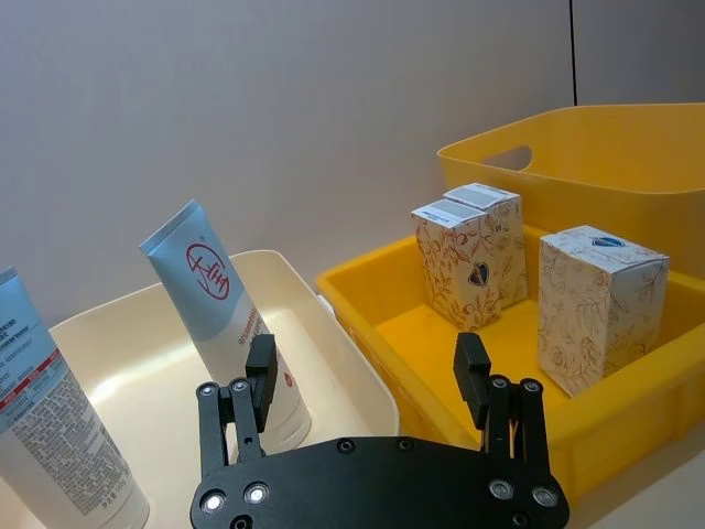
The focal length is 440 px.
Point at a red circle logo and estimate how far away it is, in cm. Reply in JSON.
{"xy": [206, 265], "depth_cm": 26.2}
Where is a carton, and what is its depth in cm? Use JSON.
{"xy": [600, 281], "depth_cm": 22.5}
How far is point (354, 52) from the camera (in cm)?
44.7
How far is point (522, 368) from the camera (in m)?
0.317
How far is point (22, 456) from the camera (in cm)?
21.9
